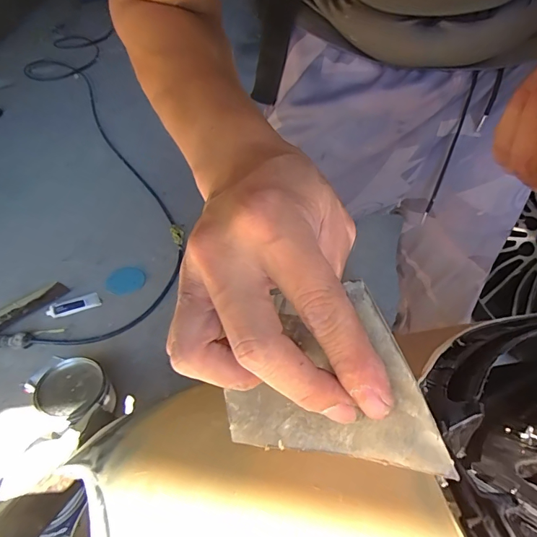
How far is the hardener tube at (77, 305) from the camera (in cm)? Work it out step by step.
Endpoints: (45, 313), (100, 299)
Physical span ~ 16.7 cm
Span in pixels = sqrt((100 - 45)**2 + (313 - 299)**2) = 57 px
Focal length ~ 400 px
Distance = focal length * physical span / span in pixels = 400 * 16.7 / 57 = 117.2 cm
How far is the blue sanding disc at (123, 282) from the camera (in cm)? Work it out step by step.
Endpoints: (106, 287), (145, 274)
Physical span ~ 13.3 cm
Span in pixels = sqrt((145 - 106)**2 + (287 - 274)**2) = 41 px
Distance = focal length * physical span / span in pixels = 400 * 13.3 / 41 = 129.8 cm
